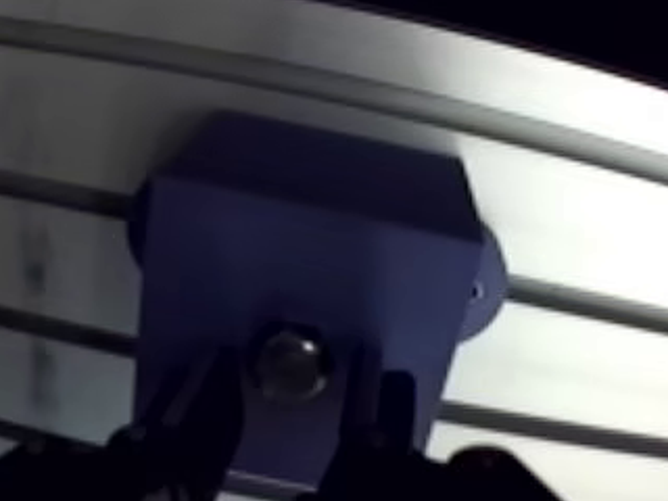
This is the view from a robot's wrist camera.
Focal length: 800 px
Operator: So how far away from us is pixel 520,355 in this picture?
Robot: about 0.259 m
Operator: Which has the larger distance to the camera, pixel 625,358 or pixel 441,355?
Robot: pixel 625,358
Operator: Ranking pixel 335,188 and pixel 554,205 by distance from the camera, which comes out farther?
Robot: pixel 554,205
